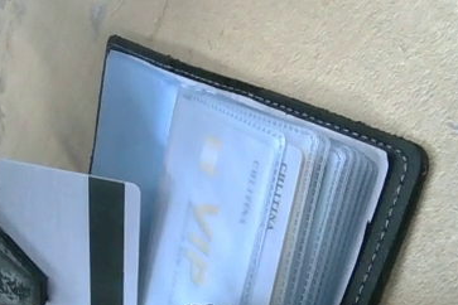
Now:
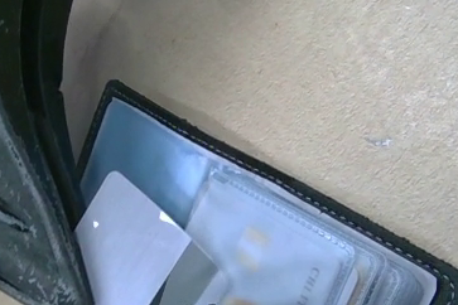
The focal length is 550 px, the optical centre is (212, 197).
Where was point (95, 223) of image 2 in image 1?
moved
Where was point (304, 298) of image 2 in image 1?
moved
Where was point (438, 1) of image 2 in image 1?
out of view
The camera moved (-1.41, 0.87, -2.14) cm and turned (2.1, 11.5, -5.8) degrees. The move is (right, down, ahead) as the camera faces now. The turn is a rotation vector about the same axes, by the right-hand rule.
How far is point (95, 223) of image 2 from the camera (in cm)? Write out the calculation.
Match in image 1: it moved, so can't triangulate
Depth by eye ~ 18.1 cm
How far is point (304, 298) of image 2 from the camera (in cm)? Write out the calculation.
Match in image 1: it moved, so can't triangulate
Depth by eye ~ 14.4 cm
